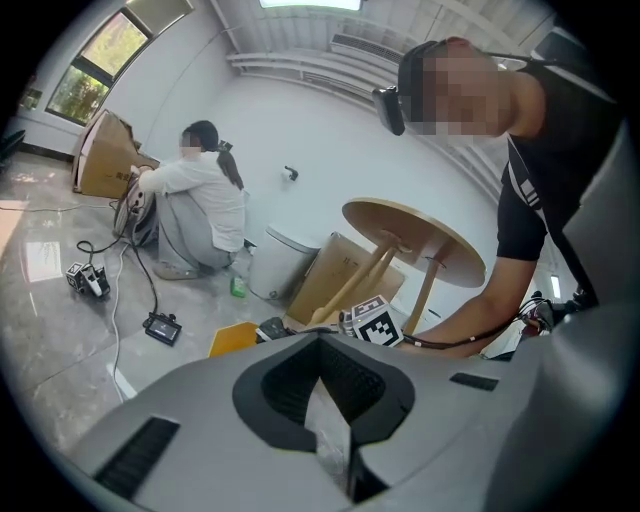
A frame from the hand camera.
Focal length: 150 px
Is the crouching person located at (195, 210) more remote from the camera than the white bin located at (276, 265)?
no
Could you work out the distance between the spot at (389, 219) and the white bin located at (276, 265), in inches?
~28.3 inches
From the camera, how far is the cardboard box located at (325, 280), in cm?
~95.5 centimeters
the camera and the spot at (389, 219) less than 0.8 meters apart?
yes
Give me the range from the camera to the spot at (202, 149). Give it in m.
~0.511 meters
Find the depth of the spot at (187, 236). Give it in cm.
~57.6 centimeters
